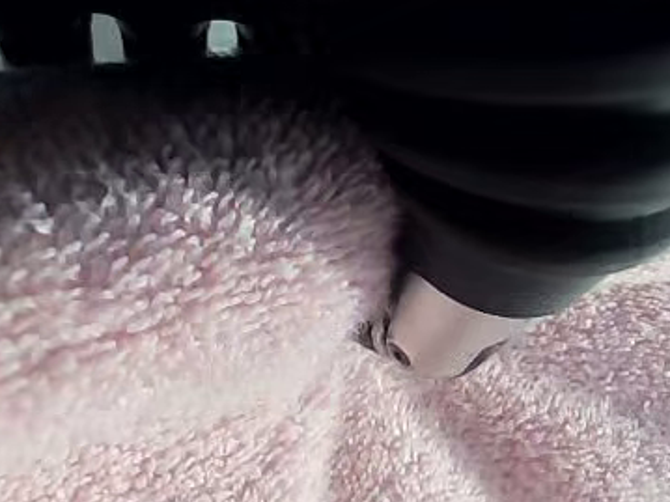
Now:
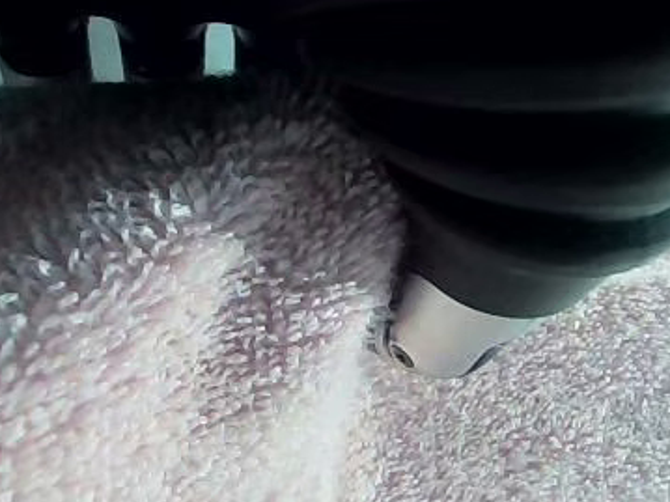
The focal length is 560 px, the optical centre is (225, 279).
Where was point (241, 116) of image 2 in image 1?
moved
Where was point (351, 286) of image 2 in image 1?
moved
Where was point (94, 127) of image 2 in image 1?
moved
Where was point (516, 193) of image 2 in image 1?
on the gripper
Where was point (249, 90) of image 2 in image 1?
on the gripper
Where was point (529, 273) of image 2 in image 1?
on the gripper
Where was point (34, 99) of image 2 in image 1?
on the gripper
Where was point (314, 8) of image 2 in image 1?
on the gripper
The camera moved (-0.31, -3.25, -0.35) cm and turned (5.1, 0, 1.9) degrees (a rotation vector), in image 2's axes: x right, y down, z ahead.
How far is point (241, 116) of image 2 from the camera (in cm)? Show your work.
In image 1: it moved, so can't triangulate
Estimated depth ≈ 7.5 cm
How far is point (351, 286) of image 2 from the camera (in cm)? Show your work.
In image 1: it moved, so can't triangulate
Estimated depth ≈ 7.7 cm
